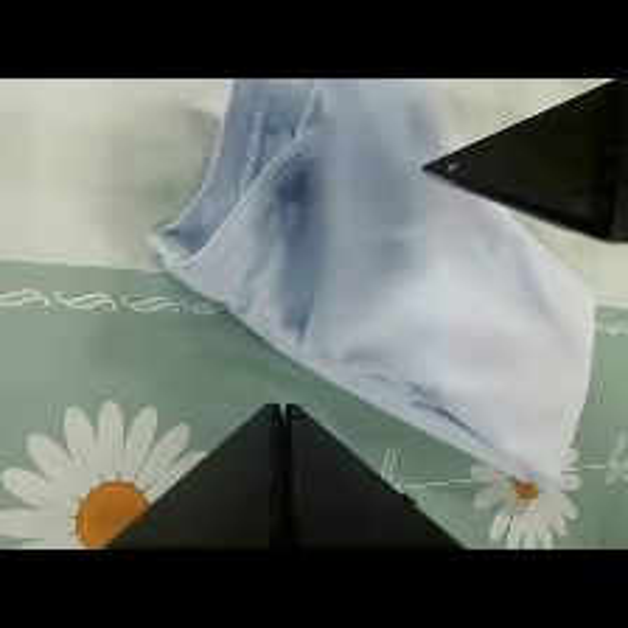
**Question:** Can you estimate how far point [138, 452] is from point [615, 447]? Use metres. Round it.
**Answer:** ~0.41 metres

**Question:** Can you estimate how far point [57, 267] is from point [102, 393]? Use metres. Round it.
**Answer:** ~0.07 metres

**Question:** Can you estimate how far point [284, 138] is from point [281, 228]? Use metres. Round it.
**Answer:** ~0.05 metres

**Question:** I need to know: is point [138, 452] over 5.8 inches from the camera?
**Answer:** Yes

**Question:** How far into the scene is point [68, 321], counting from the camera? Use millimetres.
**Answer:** Point [68, 321] sits about 349 millimetres away.

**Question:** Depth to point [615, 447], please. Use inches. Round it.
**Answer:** Estimated at 22 inches.

